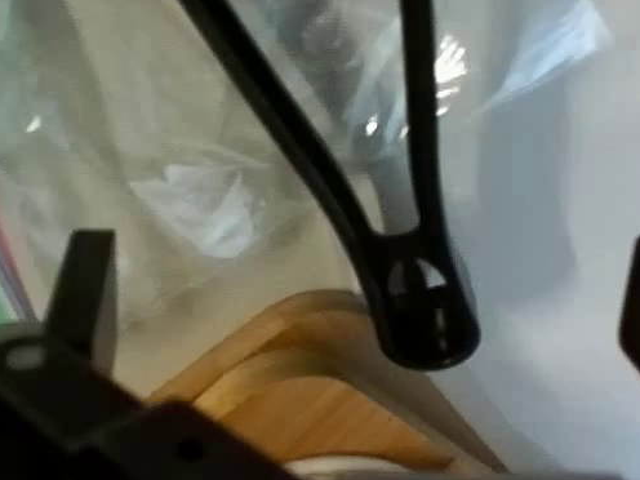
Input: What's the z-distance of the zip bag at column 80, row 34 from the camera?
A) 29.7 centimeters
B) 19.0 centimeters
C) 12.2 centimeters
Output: B
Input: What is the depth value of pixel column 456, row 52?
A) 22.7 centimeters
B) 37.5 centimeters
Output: A
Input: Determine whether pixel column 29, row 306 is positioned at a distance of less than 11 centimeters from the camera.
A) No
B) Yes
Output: A
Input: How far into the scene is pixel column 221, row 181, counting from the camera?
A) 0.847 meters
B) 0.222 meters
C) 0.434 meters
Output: B
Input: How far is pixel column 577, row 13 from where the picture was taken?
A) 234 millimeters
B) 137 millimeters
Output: A
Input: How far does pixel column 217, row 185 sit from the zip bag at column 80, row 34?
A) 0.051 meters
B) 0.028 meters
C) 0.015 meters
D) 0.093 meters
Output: A
